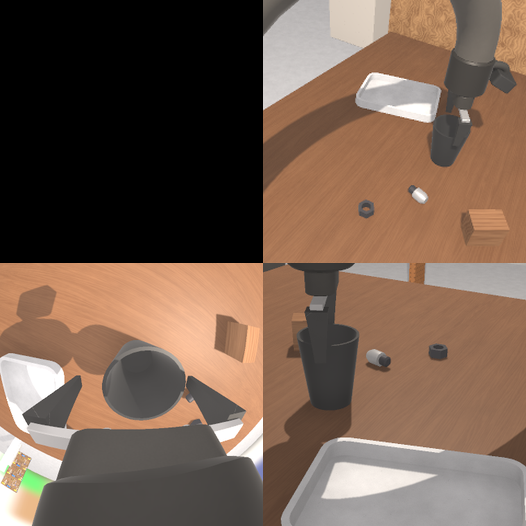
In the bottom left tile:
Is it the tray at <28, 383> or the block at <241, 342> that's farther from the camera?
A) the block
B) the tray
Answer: B)
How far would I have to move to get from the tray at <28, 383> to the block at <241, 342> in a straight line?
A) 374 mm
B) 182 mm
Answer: A)
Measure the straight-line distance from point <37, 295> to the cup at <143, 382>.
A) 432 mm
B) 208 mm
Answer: B)
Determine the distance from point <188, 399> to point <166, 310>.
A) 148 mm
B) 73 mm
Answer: A)
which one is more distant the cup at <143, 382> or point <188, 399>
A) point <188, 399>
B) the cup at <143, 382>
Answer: A)
